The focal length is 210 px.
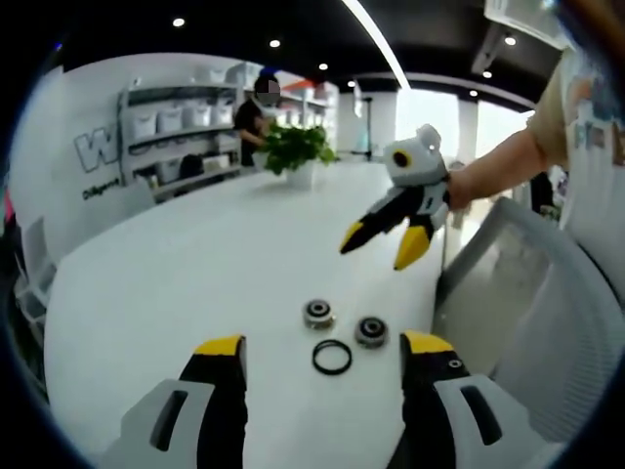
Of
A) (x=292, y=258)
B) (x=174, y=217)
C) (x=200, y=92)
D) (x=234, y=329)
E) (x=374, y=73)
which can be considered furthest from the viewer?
(x=374, y=73)

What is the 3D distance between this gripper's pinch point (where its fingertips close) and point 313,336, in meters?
0.14

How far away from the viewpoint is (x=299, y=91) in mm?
2973

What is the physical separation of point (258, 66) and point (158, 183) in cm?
249.2

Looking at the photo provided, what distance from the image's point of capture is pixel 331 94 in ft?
13.19

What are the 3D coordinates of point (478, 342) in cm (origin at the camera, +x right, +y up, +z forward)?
(97.0, -62.3, 87.8)

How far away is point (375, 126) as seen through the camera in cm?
462.9

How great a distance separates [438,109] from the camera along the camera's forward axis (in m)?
3.71

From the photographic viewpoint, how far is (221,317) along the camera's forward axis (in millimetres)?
263

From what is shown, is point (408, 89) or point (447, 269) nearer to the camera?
point (447, 269)

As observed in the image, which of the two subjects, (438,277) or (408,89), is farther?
(408,89)

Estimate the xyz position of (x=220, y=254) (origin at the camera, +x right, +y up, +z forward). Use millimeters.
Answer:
(-216, -31, 417)

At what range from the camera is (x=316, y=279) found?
34.3cm

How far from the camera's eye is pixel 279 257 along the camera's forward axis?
0.41 meters

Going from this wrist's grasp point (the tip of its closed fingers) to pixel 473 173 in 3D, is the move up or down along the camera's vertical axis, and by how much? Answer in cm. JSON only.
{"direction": "up", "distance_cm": 16.3}

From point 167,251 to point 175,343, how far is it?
31.2cm

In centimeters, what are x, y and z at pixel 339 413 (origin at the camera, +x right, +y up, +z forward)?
(2.0, -16.9, 15.0)

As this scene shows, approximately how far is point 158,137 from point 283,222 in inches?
75.28

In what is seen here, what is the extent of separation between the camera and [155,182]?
5.107 feet

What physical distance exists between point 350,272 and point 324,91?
461.8 centimetres

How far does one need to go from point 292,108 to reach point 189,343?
3.91 metres

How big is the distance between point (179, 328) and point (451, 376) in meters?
0.32

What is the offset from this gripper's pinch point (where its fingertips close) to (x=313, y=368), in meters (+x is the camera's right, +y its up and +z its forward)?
(-0.009, -0.084, 0.085)

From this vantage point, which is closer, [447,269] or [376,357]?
[376,357]

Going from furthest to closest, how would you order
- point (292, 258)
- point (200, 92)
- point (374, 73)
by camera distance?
point (374, 73) > point (200, 92) > point (292, 258)

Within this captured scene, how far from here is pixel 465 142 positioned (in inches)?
145.96

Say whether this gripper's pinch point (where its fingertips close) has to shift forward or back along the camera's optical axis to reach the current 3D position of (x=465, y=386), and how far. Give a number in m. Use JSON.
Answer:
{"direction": "back", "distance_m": 0.069}
